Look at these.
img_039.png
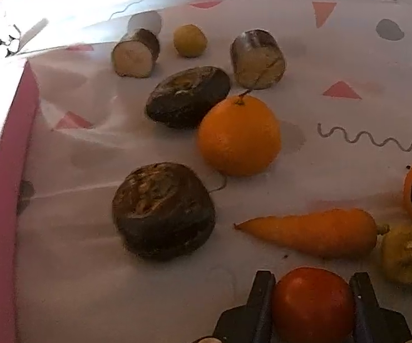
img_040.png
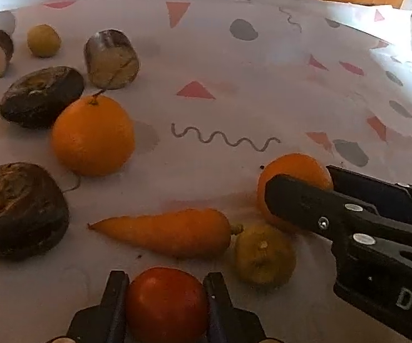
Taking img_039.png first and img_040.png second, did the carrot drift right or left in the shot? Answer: left
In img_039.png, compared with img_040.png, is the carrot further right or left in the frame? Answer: right
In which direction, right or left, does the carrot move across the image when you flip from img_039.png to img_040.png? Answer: left
